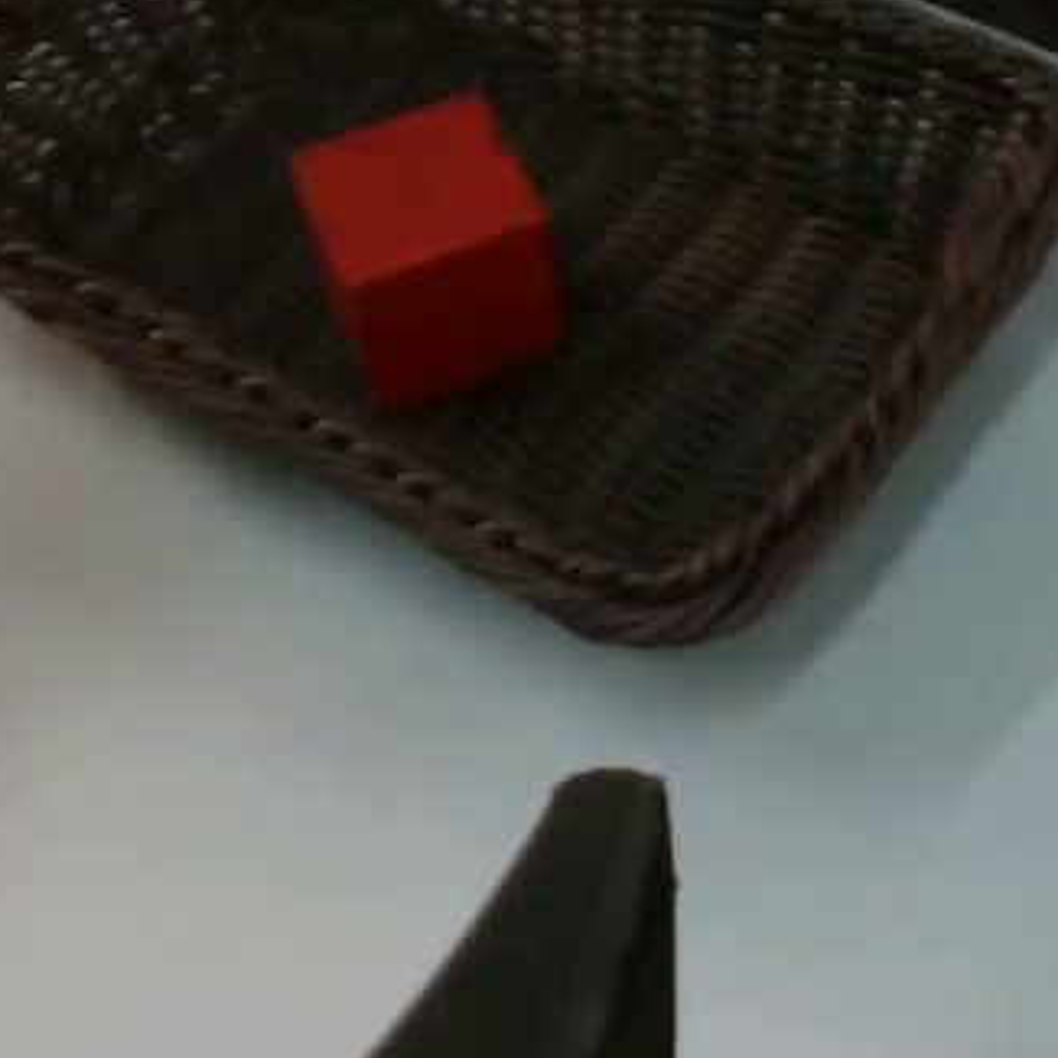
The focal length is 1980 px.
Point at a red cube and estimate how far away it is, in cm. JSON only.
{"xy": [431, 229], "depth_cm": 46.7}
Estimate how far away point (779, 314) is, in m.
0.512
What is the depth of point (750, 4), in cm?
52.7
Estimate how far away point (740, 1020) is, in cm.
40.1
